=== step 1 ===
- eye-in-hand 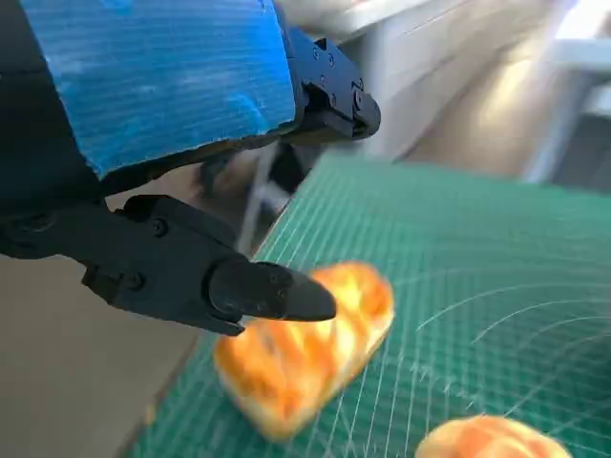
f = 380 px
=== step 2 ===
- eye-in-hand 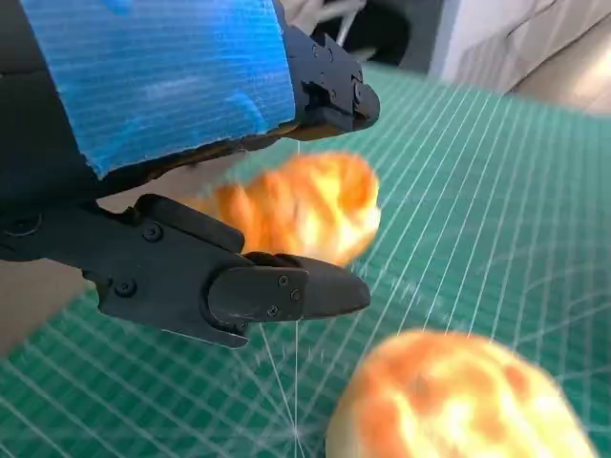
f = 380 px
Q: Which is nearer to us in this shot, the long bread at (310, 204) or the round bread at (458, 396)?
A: the round bread
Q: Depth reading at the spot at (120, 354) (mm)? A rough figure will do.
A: 156 mm
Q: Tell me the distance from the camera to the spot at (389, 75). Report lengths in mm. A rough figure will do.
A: 361 mm
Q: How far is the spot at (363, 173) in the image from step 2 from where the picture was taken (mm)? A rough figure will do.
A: 187 mm
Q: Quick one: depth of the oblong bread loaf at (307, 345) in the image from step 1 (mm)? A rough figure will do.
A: 194 mm
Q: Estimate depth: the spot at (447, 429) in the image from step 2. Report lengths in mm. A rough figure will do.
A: 93 mm
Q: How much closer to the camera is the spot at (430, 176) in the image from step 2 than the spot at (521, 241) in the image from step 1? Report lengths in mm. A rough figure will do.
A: 64 mm
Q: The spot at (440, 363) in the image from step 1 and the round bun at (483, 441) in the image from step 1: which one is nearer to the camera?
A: the round bun at (483, 441) in the image from step 1
